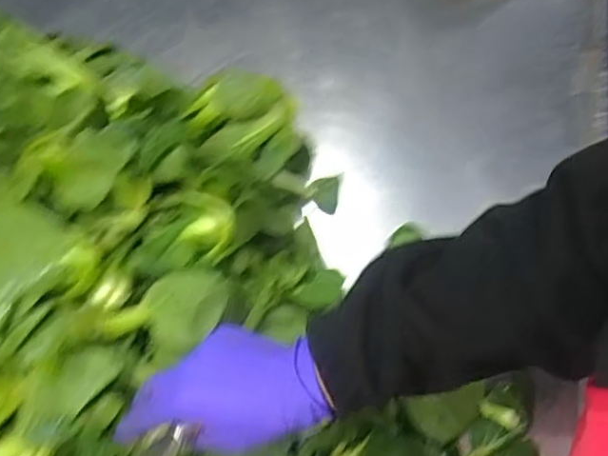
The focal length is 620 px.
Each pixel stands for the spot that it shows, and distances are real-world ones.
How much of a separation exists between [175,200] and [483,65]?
405 mm

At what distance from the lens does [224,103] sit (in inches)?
23.68

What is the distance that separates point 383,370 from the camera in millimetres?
405

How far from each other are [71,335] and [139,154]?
15.9 centimetres

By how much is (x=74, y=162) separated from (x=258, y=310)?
19.3 centimetres

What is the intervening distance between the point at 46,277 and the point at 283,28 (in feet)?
1.56

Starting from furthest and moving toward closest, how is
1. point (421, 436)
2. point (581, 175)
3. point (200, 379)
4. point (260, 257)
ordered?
point (260, 257) → point (421, 436) → point (200, 379) → point (581, 175)

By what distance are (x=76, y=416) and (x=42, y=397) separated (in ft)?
0.10

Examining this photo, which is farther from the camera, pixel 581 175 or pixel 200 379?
pixel 200 379

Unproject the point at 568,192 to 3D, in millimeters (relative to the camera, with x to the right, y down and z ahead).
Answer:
(170, -22, 380)

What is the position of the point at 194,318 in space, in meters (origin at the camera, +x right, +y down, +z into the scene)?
(-0.089, 0.076, 0.524)

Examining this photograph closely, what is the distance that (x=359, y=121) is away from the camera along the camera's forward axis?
68.7cm

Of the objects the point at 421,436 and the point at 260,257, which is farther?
the point at 260,257

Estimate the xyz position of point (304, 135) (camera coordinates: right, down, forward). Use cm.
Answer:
(0.3, -10.0, 68.8)

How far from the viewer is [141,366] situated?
59.0 cm

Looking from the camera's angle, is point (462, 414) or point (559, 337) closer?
point (559, 337)

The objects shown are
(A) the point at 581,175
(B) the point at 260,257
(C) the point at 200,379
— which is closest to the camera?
(A) the point at 581,175

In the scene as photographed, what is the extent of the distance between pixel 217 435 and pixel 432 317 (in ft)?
0.58

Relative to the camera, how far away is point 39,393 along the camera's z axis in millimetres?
519

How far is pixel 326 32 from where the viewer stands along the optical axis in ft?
2.60

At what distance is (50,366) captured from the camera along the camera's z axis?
20.34 inches

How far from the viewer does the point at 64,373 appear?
0.52 m

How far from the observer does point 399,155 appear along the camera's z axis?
67.5cm
